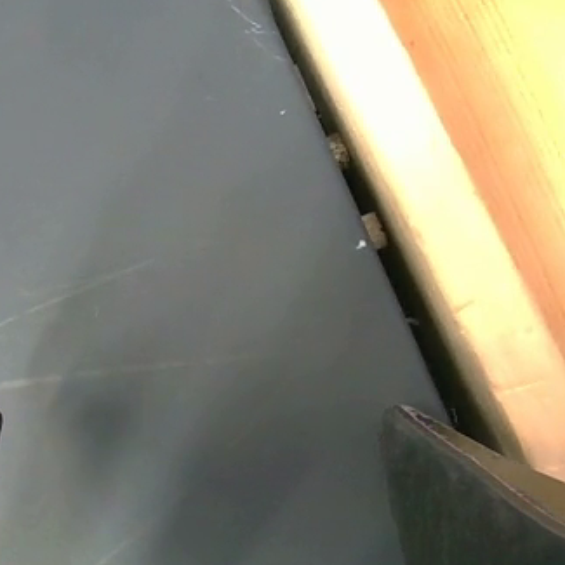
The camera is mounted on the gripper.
Question: State the lateral offset of the wooden tray at pixel (527, 68) with respect to the gripper tips. Report lengths in centimetres.
Answer: Measured sideways from the fingers, the position of the wooden tray at pixel (527, 68) is 9.6 cm to the right.

Question: Would a 6.8 cm advance of the TCP along its approach vector fall short of the wooden tray at pixel (527, 68)?
Answer: yes

